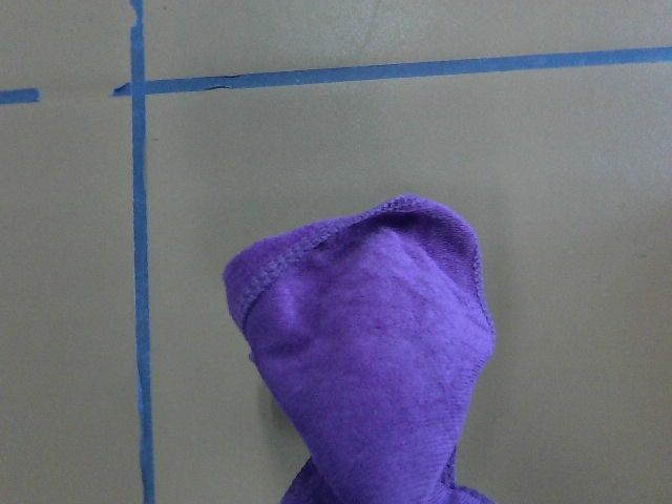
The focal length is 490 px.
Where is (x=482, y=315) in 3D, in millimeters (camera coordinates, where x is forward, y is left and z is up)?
(245, -73, -33)

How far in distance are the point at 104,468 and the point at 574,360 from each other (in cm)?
32.4

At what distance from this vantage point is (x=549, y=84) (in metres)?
0.335

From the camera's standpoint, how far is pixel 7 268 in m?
0.337

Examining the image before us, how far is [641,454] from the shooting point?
0.318 metres

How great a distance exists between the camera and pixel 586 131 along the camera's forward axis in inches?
13.07

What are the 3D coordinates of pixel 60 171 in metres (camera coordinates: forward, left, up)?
(0.340, 0.194, 0.055)

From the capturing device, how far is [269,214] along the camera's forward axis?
33.5 cm

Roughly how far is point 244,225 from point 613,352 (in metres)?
0.263

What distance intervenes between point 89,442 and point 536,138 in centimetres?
36.8

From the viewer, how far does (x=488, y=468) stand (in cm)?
32.0

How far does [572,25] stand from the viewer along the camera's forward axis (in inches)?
13.25

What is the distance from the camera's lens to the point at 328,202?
335 mm

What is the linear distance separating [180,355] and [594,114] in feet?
1.076

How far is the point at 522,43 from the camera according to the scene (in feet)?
1.105

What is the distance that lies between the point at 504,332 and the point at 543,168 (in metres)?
0.115

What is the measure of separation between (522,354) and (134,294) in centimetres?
26.6

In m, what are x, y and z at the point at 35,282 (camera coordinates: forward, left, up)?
(0.336, 0.210, -0.023)
